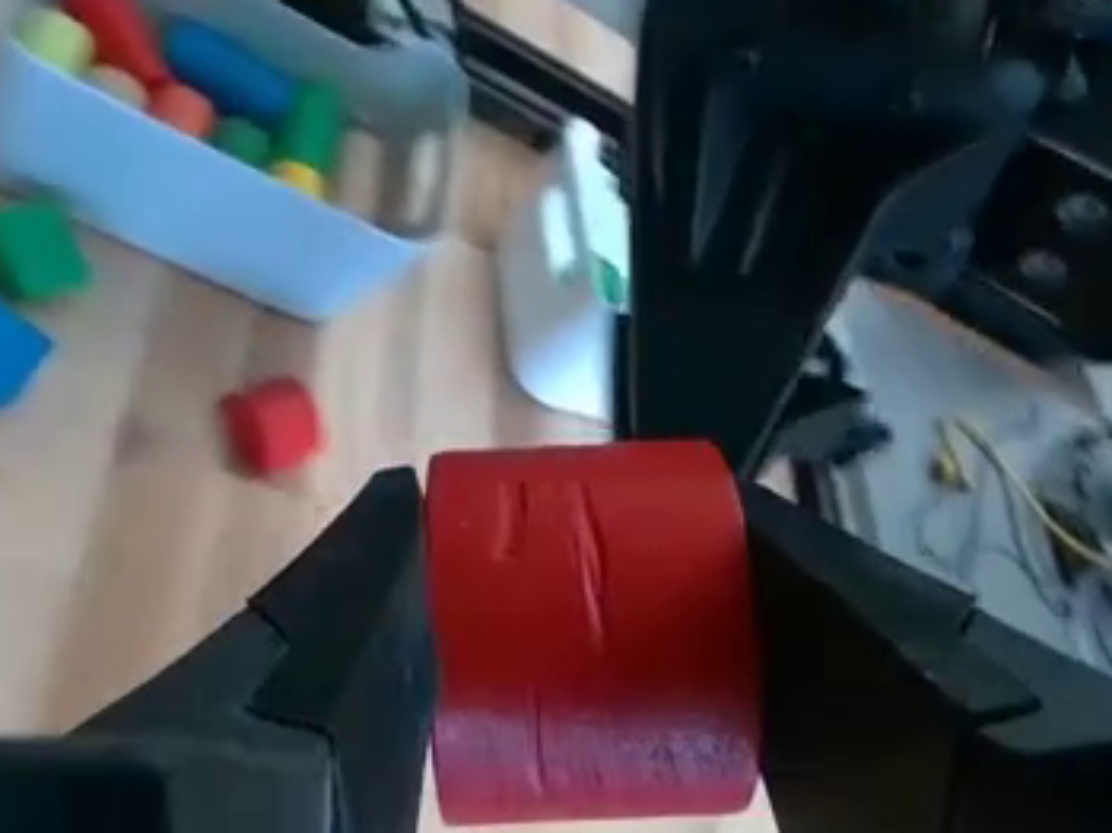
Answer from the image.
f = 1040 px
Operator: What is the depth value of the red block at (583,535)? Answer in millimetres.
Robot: roughly 94 mm
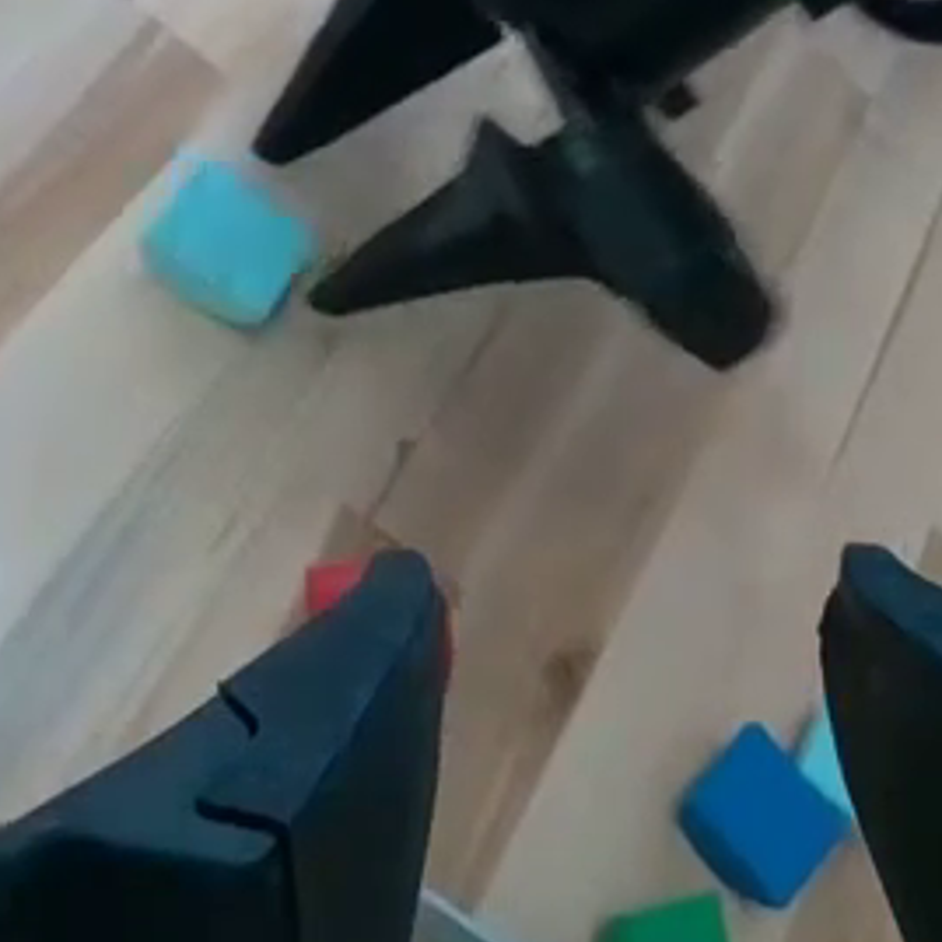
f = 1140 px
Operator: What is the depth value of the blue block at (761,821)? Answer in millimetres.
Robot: roughly 303 mm
